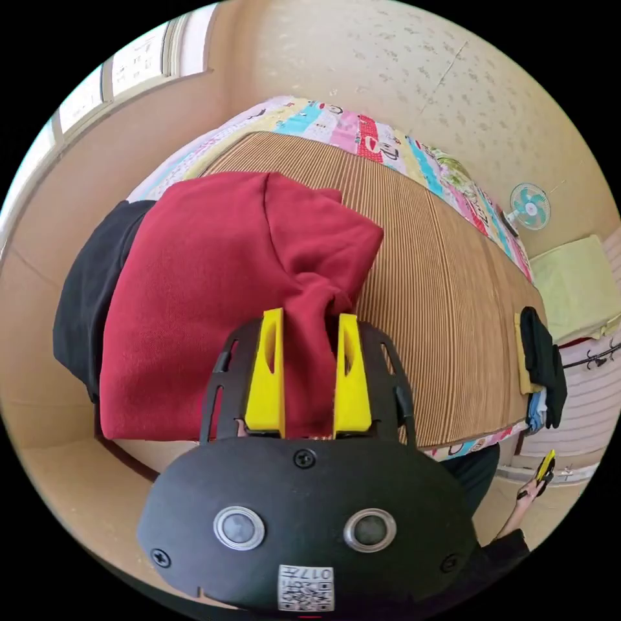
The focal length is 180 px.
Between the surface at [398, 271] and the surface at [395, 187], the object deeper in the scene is the surface at [395, 187].
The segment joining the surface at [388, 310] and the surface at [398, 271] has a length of 3.9 in.
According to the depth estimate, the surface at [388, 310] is 12.8 in from the camera.
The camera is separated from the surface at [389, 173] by 19.1 in.
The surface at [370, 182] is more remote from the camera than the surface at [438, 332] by 4.0 in.
